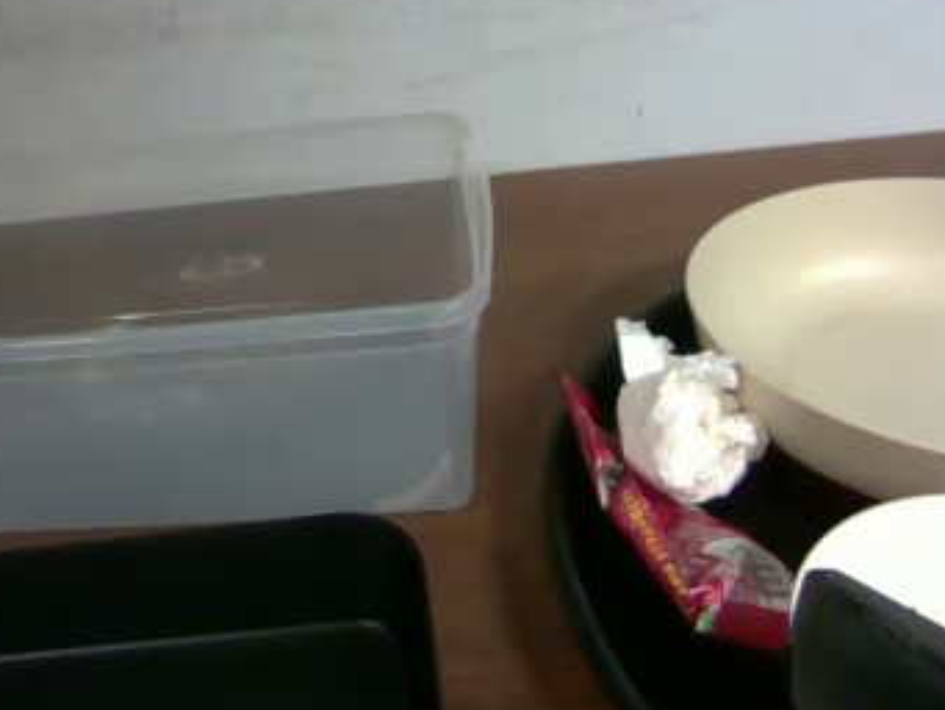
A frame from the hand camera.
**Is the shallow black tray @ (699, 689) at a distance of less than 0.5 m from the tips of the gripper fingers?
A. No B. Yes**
B.

